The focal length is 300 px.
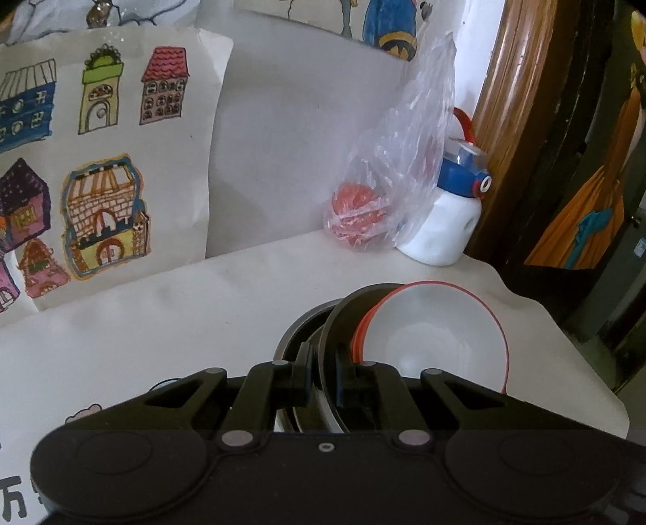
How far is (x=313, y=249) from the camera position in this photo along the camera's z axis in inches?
13.70

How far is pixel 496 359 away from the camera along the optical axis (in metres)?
0.15

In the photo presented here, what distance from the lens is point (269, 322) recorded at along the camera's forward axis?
0.824 ft

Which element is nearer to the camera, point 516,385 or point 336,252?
point 516,385

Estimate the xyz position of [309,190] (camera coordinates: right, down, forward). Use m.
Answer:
(-0.018, -0.103, 0.341)

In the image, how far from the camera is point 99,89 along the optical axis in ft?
0.45

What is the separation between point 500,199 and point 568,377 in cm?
28.7

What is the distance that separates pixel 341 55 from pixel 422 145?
127mm

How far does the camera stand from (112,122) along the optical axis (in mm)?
161

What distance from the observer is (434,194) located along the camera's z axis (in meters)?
0.31

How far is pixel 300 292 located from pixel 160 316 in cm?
13.1

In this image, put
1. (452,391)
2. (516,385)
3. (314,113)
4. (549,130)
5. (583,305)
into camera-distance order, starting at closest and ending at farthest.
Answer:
(452,391), (516,385), (314,113), (549,130), (583,305)

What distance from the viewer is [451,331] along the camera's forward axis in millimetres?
168

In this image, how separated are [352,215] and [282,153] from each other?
0.329 ft

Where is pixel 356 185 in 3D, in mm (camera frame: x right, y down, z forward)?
(35, -105, 332)

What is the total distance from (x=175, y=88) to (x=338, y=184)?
0.720ft

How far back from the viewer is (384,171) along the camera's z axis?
0.30 m

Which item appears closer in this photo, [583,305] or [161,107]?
[161,107]

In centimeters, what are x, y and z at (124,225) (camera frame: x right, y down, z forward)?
(-17.1, -4.5, 21.4)

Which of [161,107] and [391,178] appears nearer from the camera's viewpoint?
[161,107]

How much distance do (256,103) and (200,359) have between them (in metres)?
0.22

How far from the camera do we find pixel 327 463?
0.05 meters

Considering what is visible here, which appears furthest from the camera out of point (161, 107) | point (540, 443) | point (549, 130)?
point (549, 130)
